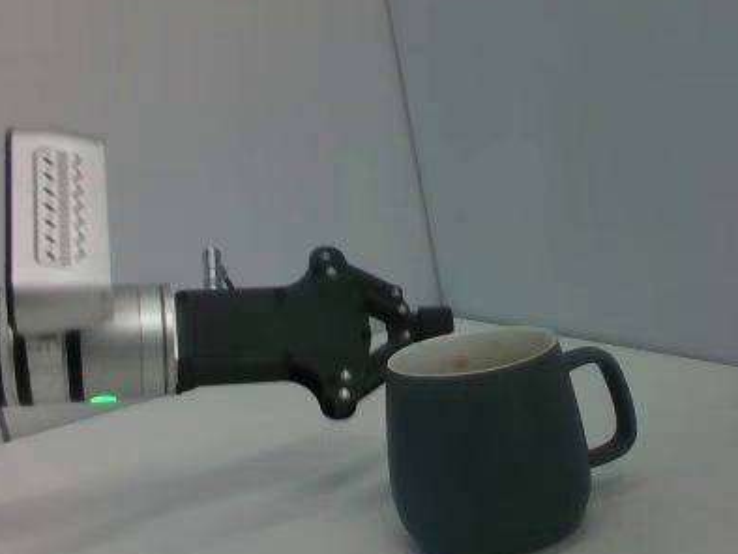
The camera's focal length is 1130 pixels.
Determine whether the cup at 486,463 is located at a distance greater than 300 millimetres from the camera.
yes

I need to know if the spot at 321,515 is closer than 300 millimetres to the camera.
no

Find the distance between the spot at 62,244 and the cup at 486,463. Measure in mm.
208

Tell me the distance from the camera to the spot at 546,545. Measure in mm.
500

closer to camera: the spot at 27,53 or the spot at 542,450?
spot at 542,450

